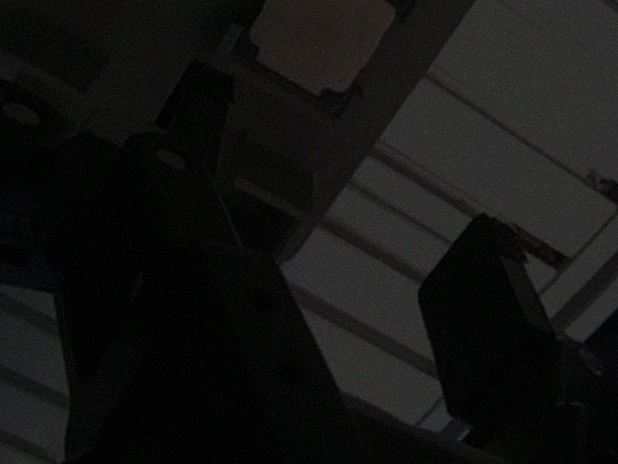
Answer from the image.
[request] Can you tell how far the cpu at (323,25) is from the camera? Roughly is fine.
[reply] In this image, the depth of the cpu at (323,25) is roughly 28 cm.
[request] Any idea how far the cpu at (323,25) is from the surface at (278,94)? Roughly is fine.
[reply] The distance separating the cpu at (323,25) and the surface at (278,94) is roughly 3 cm.
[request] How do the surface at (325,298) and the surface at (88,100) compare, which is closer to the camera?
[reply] The surface at (325,298) and the surface at (88,100) differ in depth, and the closer of them is the surface at (88,100).
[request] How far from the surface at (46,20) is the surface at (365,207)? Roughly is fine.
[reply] The vector from the surface at (365,207) to the surface at (46,20) has a length of 15 cm.
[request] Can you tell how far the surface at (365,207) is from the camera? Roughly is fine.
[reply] The z-distance from the camera to the surface at (365,207) is 34 cm.
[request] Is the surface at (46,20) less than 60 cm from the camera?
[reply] yes
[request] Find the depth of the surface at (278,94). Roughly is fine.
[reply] The camera's distance to the surface at (278,94) comes out to 30 cm.
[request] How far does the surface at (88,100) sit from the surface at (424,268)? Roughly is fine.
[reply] Straight-line distance, the surface at (424,268) to the surface at (88,100): 16 cm.
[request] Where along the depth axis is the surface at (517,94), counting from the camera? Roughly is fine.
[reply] The scene depth at the surface at (517,94) is 32 cm.
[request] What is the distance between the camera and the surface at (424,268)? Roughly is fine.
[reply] The estimated depth of the surface at (424,268) from the camera is 36 cm.
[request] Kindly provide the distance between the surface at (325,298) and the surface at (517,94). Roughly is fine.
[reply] The direct distance between the surface at (325,298) and the surface at (517,94) works out to 12 cm.
